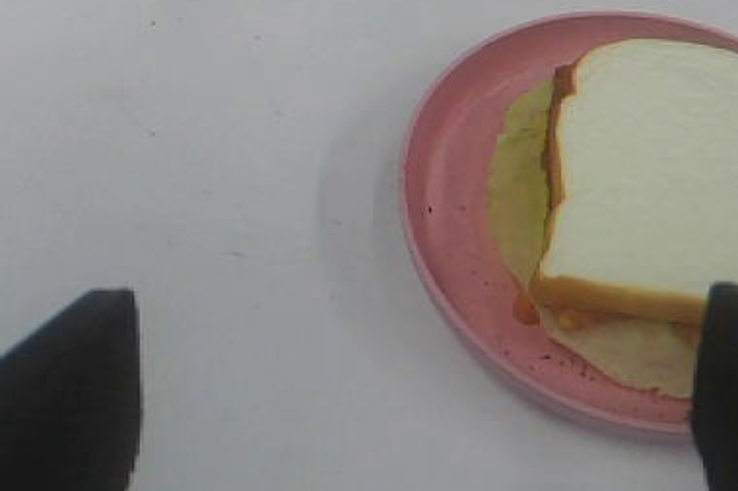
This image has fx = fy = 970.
What lateral offset separates the round pink plate located at [449, 183] from the gripper's fingertips (mm)? Reply in plain English.
Answer:
That's 19 millimetres right.
Give me the side offset to the sandwich located at [676, 183], measured from the fingertips. Report lengths in mm. Reply in plain English.
Answer:
Probably 105 millimetres right.
